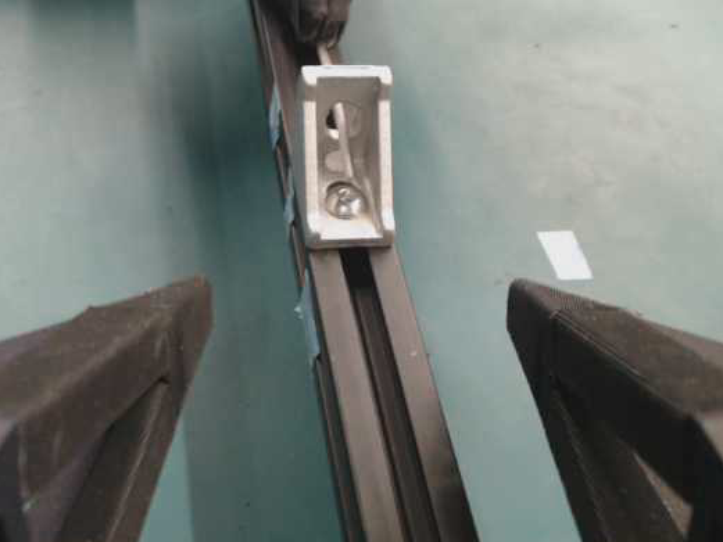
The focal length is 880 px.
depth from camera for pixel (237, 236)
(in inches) 9.2
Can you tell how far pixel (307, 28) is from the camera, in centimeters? 22.2
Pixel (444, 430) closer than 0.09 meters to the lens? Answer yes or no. No.
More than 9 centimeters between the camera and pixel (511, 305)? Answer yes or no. Yes.
